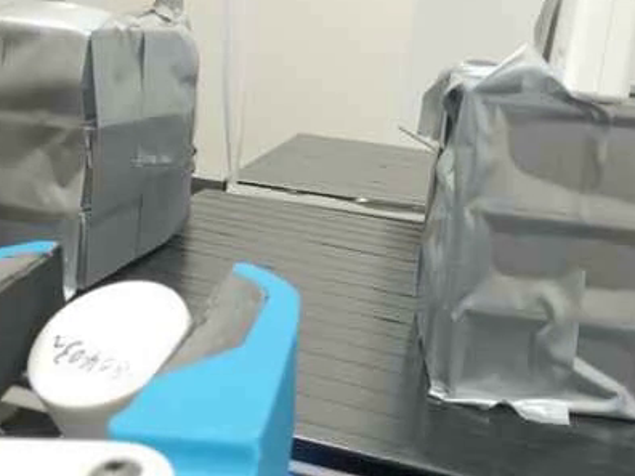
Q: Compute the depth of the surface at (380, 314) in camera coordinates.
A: 0.318 metres.
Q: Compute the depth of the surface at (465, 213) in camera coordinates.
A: 0.232 metres.
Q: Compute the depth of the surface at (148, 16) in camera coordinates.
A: 0.405 metres.
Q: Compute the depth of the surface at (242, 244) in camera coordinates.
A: 0.392 metres.
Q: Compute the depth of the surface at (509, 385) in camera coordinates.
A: 0.248 metres.
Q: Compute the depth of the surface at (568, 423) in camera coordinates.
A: 0.244 metres.
